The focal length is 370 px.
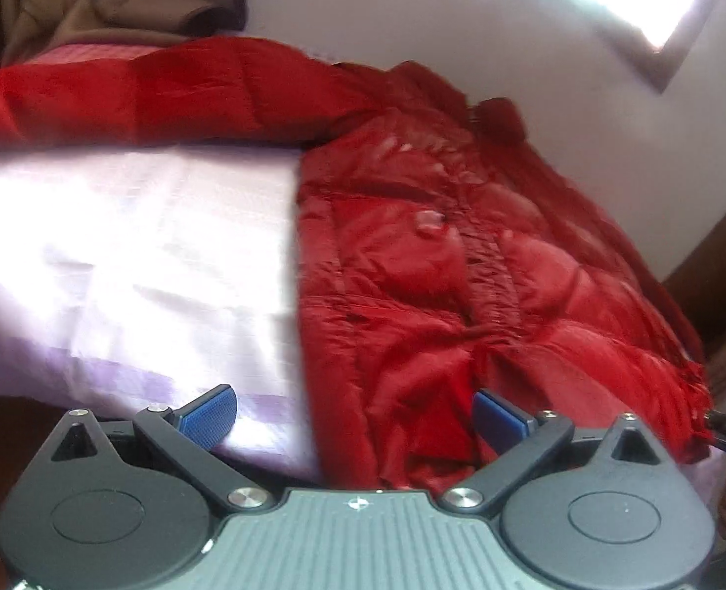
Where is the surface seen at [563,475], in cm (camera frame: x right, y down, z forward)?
(4.1, 3.6, 6.1)

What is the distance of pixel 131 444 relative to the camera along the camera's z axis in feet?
0.260

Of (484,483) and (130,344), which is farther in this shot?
(130,344)

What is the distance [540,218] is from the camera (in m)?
0.332

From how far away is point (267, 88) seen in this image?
285 millimetres

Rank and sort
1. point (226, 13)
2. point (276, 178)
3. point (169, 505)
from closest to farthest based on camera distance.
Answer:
point (169, 505)
point (276, 178)
point (226, 13)

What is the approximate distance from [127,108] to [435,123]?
0.345m

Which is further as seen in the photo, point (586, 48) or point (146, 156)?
point (586, 48)

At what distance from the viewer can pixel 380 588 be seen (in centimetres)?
3.9

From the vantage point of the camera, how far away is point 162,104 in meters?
0.240

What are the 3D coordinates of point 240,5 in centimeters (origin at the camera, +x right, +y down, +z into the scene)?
(-21.7, -52.9, 49.9)

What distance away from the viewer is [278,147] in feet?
0.959

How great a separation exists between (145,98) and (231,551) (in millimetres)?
323

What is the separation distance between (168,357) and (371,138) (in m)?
0.254

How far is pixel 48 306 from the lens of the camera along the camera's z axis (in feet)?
0.415

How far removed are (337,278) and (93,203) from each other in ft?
0.509

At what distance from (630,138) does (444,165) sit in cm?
67.2

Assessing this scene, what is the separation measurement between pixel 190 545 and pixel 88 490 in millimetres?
26

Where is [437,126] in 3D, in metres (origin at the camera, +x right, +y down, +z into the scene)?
(0.091, -0.206, 0.418)

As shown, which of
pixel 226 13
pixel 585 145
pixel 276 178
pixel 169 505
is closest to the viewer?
pixel 169 505

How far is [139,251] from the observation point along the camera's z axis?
169 mm

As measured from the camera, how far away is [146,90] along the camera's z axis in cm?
24.4

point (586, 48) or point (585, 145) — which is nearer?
point (586, 48)
